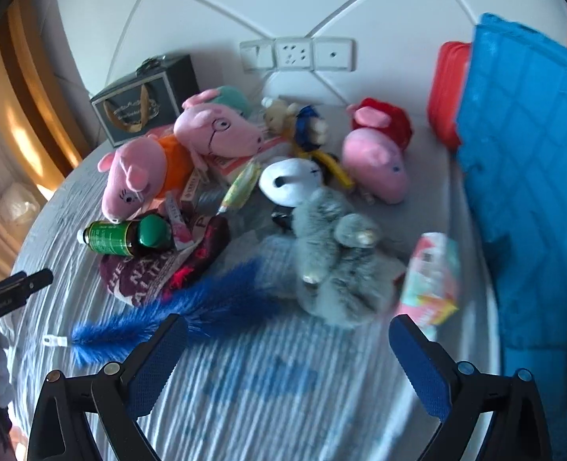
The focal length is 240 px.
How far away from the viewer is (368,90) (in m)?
0.485

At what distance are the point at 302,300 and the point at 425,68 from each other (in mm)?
565

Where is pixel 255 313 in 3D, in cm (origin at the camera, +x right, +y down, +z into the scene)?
(-3.0, 8.9, 25.1)

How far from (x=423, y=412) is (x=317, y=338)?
145 millimetres

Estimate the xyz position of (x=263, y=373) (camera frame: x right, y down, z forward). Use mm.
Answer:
(-21, 145, 217)

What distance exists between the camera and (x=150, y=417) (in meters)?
0.185

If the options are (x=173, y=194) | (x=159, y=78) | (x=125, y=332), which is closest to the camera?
(x=125, y=332)

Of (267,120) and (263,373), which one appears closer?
(263,373)

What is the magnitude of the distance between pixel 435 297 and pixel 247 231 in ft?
0.787

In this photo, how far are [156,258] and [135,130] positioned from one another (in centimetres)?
41.2

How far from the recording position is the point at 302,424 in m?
0.181

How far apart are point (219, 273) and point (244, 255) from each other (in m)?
0.039

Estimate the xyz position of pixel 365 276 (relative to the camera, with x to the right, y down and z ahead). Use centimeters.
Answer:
(7.6, 4.2, 21.6)

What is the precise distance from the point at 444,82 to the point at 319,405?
1.745 ft

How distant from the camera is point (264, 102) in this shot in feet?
1.734

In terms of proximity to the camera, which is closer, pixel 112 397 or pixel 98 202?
pixel 112 397

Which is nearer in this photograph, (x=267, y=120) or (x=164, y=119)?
(x=267, y=120)

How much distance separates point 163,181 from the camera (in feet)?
0.972

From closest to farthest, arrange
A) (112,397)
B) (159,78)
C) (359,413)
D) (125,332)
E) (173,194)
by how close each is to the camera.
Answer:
(112,397)
(359,413)
(125,332)
(173,194)
(159,78)

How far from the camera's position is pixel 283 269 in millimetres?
287

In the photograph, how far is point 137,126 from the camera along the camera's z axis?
49.0cm

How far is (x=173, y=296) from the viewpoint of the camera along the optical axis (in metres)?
0.241

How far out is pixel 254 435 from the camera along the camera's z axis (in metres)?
0.176
